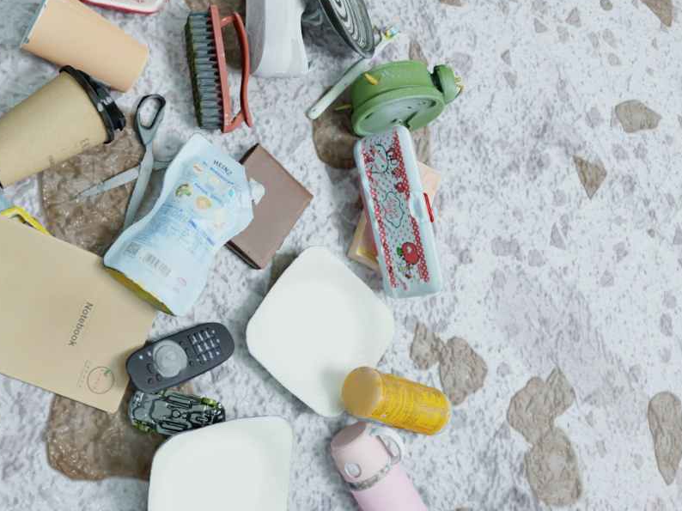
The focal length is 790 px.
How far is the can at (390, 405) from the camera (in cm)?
92.2
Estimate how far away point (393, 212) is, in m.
0.894
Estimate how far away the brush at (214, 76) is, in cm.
92.2
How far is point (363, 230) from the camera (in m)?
0.998
